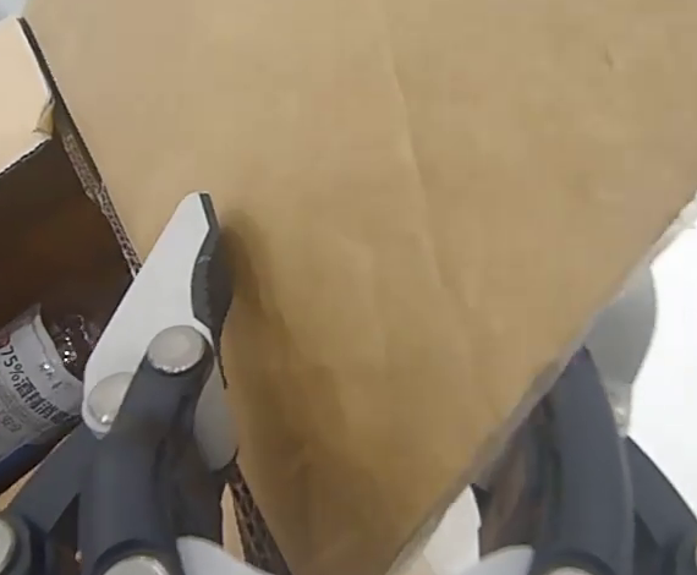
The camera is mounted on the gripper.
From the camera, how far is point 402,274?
The distance from the camera to point 402,274 is 0.093 meters.
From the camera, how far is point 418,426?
The distance from the camera to point 418,426 is 0.092 meters.
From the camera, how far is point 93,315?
The distance from the camera to point 93,315 is 0.307 meters.
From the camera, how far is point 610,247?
The distance from the camera to point 610,247 is 0.068 meters.
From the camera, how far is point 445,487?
The distance from the camera to point 445,487 is 0.088 meters.
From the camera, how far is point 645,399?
The distance from the camera to point 645,399 is 0.252 meters.
